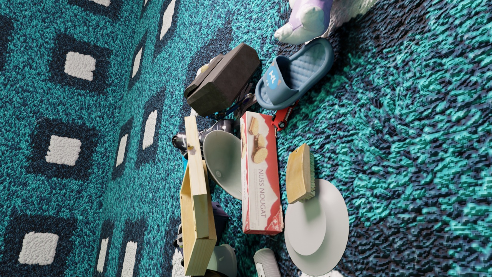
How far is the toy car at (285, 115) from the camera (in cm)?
78.4
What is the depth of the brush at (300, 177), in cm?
66.2
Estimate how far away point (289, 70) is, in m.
0.695
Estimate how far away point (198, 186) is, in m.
0.739
